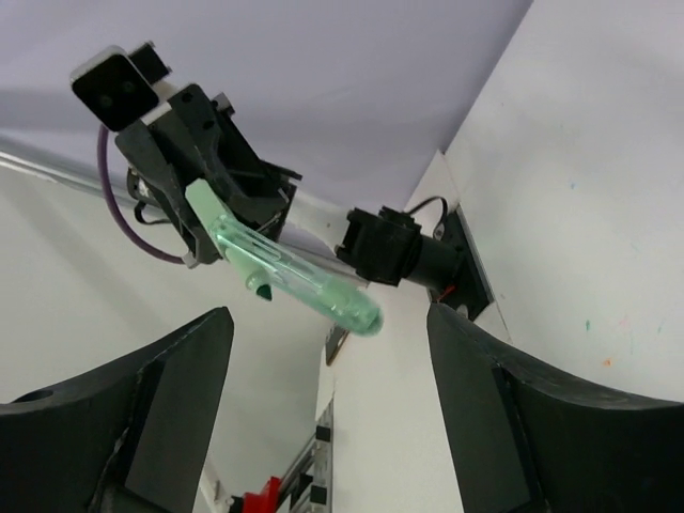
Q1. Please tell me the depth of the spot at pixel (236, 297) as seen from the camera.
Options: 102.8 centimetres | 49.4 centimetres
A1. 102.8 centimetres

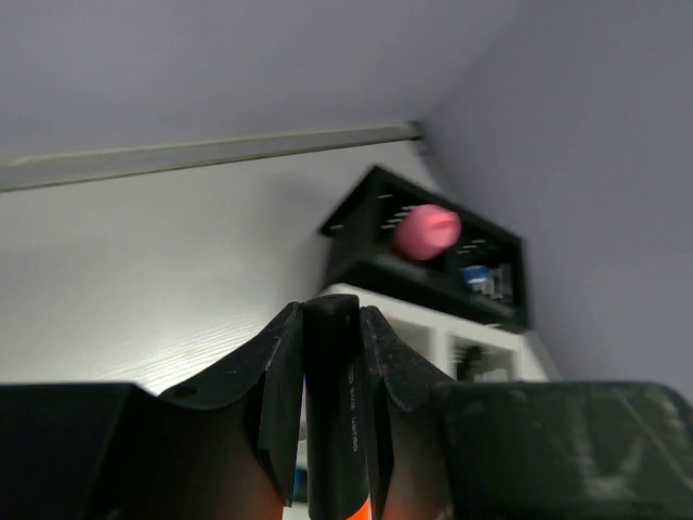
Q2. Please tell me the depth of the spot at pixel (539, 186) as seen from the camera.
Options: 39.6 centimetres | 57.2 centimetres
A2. 57.2 centimetres

